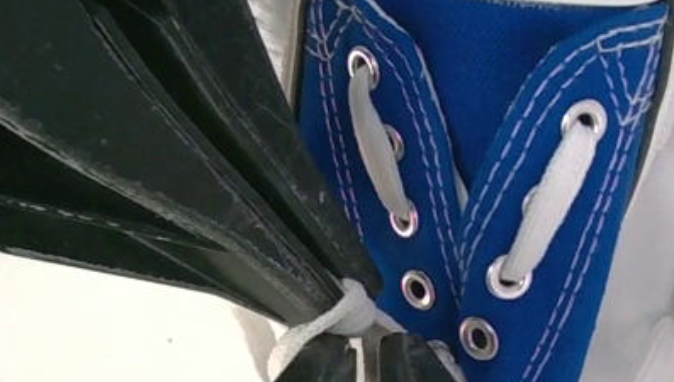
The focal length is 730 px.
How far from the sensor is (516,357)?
0.150m

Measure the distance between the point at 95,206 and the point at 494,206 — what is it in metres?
0.074

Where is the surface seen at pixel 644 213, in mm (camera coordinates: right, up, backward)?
(78, -6, -182)

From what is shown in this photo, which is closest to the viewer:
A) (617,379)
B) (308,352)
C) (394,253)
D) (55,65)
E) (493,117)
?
(55,65)

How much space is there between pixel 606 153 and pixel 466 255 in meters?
0.034

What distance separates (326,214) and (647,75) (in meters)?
0.068

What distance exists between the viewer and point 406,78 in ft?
0.506

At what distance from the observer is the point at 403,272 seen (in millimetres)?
170

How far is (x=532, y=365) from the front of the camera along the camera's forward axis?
15.1 cm

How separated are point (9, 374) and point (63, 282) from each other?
0.057 metres

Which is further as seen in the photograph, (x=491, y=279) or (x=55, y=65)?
(x=491, y=279)

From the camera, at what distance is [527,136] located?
139mm

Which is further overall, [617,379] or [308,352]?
[617,379]

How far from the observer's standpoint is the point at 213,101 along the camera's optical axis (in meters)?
0.114

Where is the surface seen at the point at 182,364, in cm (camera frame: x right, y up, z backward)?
(-5.3, -6.0, -25.3)

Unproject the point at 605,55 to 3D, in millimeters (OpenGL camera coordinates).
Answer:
(50, 25, -136)

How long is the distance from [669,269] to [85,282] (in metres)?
0.189

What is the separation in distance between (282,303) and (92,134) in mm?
54

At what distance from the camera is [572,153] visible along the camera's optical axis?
0.449 feet

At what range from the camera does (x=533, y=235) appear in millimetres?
140

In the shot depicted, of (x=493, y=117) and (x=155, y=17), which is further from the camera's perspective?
(x=493, y=117)

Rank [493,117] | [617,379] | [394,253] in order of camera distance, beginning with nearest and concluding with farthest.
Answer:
[493,117] → [394,253] → [617,379]

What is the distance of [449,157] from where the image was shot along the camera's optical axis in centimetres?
15.6
